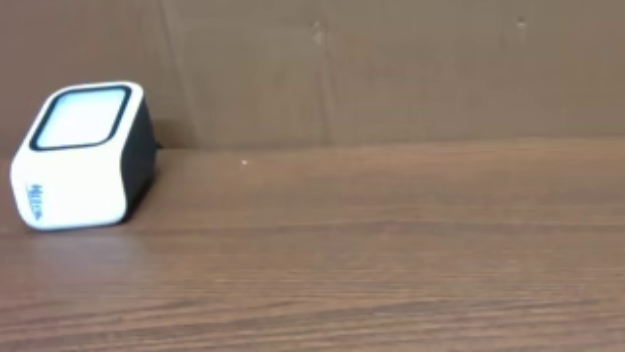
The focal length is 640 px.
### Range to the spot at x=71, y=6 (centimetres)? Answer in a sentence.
In camera coordinates, the spot at x=71, y=6 has a depth of 66.5 cm.

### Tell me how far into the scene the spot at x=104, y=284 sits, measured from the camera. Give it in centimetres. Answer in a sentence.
The spot at x=104, y=284 has a depth from the camera of 48.7 cm.

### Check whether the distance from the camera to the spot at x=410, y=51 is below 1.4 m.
Yes

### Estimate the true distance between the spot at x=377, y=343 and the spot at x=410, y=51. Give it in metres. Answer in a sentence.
Measured point to point, the spot at x=377, y=343 and the spot at x=410, y=51 are 0.311 m apart.

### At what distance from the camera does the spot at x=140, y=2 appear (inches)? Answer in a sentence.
In camera coordinates, the spot at x=140, y=2 has a depth of 25.3 in.

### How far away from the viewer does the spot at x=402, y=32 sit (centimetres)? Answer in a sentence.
Relative to the camera, the spot at x=402, y=32 sits at a depth of 58.6 cm.

